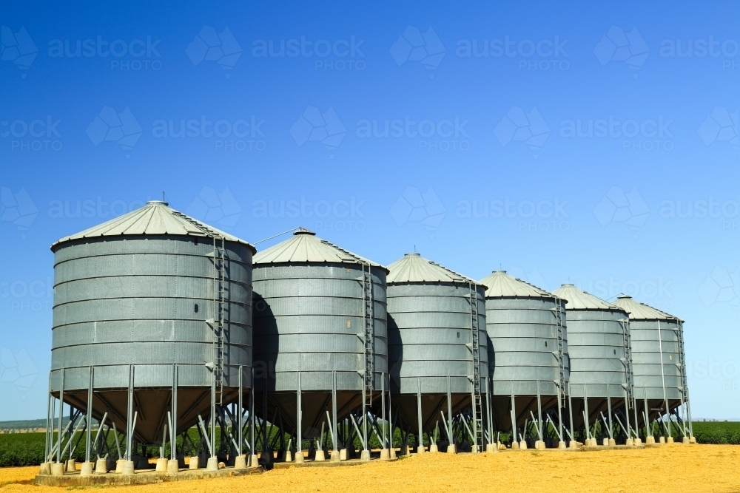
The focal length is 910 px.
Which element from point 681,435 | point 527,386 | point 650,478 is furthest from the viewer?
point 681,435

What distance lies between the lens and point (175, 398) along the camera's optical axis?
3712 cm

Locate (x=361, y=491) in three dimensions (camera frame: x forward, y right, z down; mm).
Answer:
(32438, -302, 8721)

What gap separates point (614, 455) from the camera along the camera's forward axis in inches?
2112

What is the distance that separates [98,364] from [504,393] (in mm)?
29213

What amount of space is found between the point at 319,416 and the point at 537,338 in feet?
62.9

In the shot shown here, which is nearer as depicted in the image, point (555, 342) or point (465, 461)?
point (465, 461)

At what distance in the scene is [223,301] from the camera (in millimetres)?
38969

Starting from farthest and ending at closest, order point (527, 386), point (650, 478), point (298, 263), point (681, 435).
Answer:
point (681, 435), point (527, 386), point (298, 263), point (650, 478)

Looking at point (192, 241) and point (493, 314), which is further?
point (493, 314)

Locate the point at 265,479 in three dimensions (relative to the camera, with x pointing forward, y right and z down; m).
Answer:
(37.03, -4.24, 9.45)

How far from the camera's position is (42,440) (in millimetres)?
67000

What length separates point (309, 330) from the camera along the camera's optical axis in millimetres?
44469

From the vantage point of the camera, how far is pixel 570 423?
200ft

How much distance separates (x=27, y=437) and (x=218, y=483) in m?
44.2

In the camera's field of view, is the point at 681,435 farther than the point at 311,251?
Yes

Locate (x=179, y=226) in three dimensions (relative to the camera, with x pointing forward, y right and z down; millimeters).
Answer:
(39438, -8224, -862)

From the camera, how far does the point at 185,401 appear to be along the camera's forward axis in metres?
38.5

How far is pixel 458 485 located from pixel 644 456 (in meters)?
21.8

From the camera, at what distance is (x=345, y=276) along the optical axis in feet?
150

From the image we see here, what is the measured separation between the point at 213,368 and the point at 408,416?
18.3 m

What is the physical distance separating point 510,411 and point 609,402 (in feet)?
29.6

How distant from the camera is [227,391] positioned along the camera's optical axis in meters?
39.5
